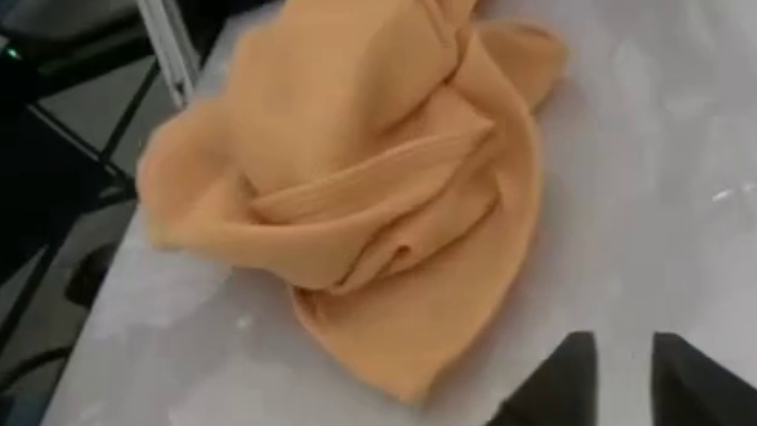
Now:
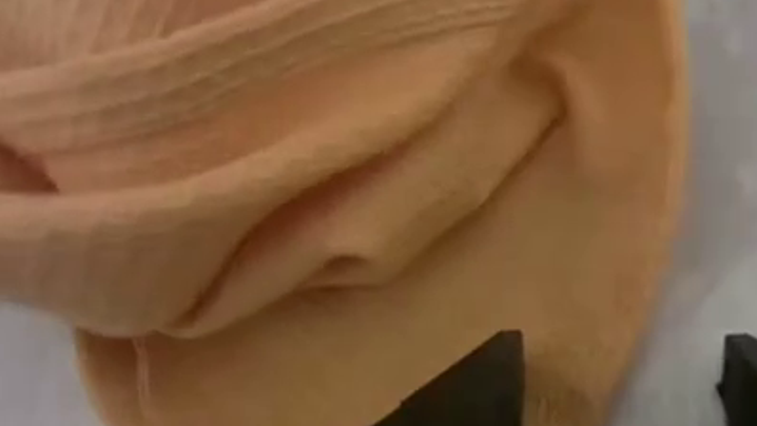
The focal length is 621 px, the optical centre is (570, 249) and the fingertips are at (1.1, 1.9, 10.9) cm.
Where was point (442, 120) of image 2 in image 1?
[442, 194]
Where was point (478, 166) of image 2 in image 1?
[460, 217]
